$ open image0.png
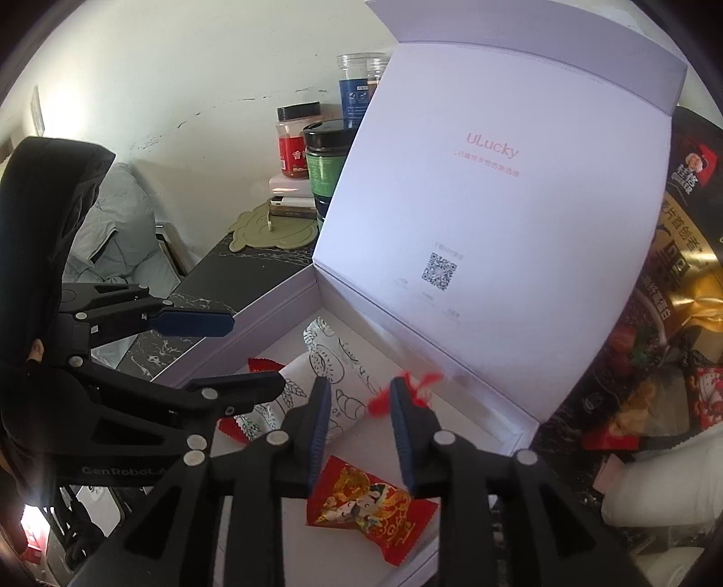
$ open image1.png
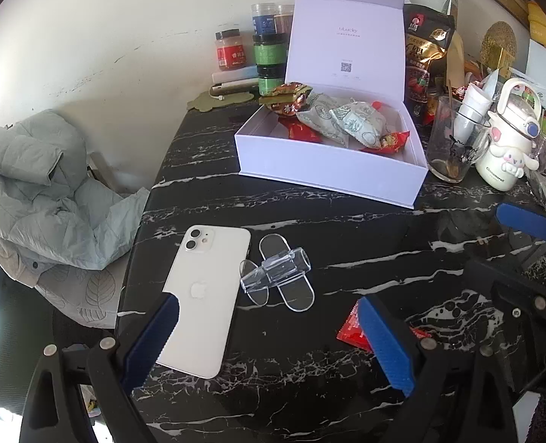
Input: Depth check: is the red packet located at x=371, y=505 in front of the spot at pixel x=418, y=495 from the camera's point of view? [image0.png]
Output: no
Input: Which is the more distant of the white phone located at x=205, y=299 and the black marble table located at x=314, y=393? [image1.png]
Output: Probably the white phone.
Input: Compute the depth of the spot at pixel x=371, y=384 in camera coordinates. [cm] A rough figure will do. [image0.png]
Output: Around 19 centimetres.
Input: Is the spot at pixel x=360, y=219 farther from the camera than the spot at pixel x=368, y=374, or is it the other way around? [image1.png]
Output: The spot at pixel x=360, y=219.
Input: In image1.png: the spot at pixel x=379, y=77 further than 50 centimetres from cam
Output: no
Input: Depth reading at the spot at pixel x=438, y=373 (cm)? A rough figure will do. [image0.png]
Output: Approximately 19 centimetres.
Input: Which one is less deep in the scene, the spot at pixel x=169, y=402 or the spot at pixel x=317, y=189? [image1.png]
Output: The spot at pixel x=169, y=402 is nearer.
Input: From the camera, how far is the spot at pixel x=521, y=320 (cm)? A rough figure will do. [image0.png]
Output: Around 14 centimetres.
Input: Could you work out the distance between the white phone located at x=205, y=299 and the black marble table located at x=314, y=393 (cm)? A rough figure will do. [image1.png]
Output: That's roughly 12 centimetres.
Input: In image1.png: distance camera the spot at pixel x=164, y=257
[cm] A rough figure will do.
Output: Depth: 22 centimetres.
